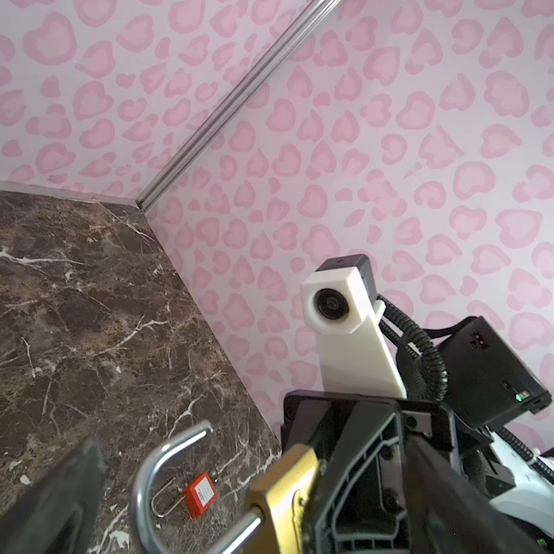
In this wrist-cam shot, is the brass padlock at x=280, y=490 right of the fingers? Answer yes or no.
yes
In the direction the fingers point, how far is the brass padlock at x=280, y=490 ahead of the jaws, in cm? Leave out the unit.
1.9
